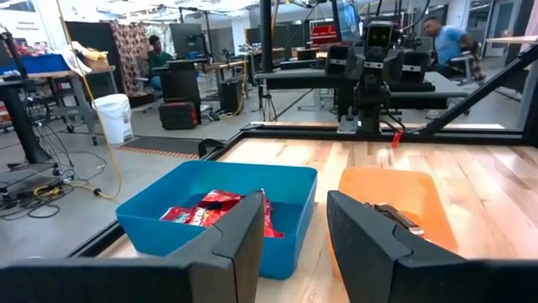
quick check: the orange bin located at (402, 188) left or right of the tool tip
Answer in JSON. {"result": "right"}
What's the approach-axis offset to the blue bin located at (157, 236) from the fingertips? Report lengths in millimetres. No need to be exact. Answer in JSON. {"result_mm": 197}
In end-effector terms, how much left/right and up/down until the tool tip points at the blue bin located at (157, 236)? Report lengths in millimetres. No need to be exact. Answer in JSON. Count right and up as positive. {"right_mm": -158, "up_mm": -164}
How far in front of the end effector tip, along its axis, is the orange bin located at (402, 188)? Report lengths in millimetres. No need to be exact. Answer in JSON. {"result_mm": 281}
